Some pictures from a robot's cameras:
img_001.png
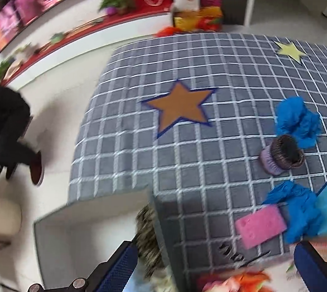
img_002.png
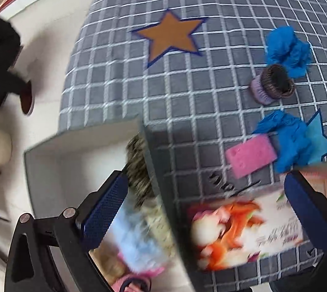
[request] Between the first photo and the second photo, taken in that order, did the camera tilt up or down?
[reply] down
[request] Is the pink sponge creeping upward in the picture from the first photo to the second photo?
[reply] yes
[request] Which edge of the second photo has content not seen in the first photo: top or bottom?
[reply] bottom
